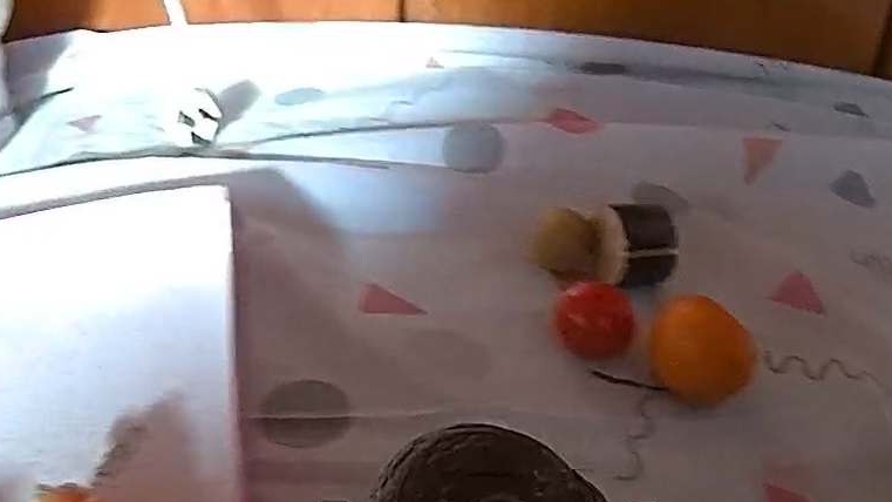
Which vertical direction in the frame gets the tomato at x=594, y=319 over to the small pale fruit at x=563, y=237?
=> Up.
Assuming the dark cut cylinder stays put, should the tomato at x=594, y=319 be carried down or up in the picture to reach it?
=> Up.
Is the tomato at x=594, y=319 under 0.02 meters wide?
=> No.
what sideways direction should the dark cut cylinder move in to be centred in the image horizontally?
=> Left.
